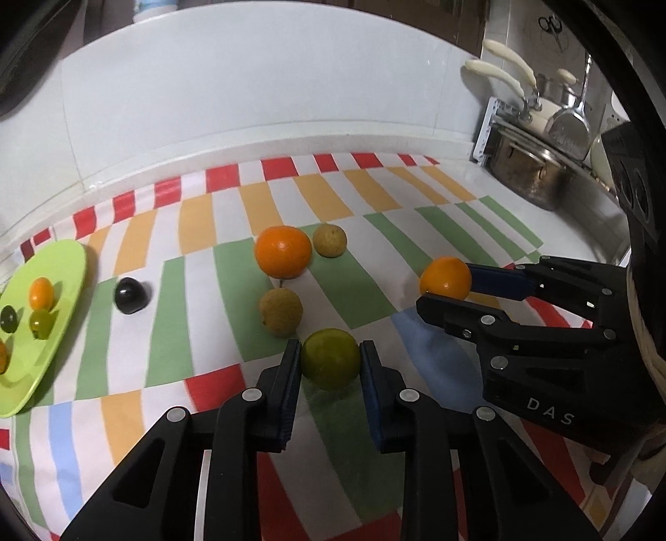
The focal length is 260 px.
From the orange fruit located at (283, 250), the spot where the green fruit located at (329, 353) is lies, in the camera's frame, 0.030 m right, 0.051 m down and 0.058 m back.
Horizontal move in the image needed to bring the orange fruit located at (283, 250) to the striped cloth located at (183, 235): left.
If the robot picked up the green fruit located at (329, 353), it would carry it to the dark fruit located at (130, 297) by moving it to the left in the frame.
